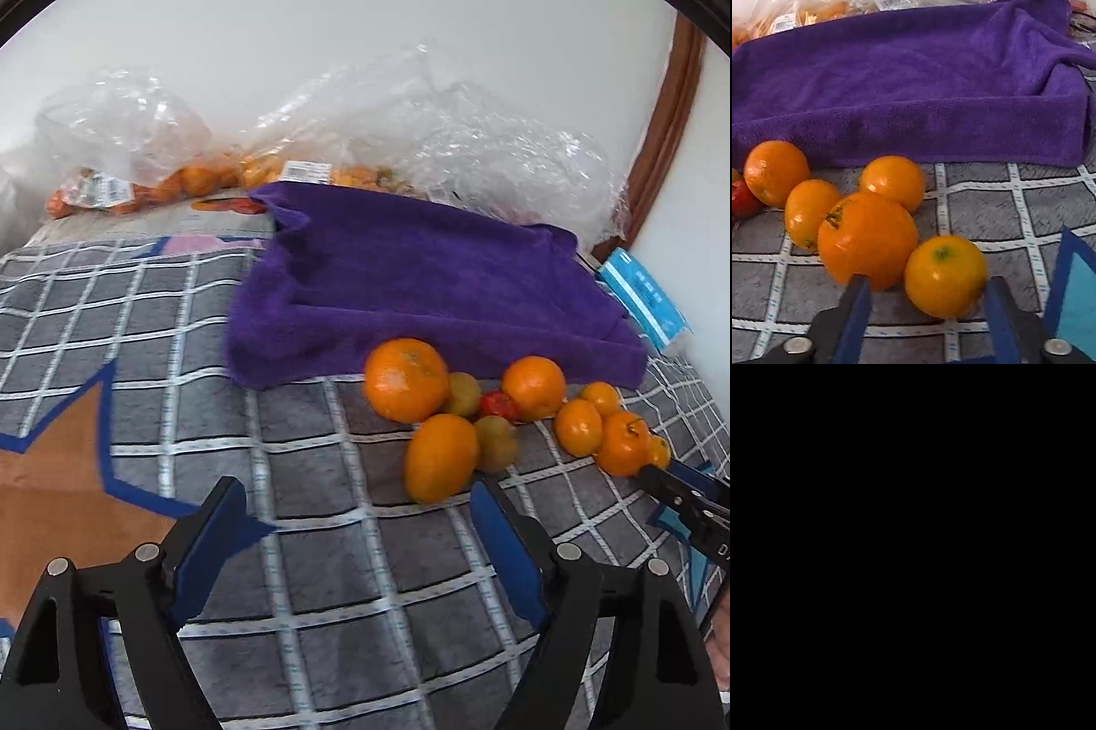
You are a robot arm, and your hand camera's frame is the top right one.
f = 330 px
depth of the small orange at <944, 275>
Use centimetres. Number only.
11.2

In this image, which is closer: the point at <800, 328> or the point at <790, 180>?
point at <800, 328>

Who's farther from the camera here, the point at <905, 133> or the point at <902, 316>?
point at <905, 133>

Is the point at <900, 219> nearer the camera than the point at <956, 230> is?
yes

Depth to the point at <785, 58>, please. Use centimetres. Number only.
33.7

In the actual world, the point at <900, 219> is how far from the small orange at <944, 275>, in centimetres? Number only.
3.3

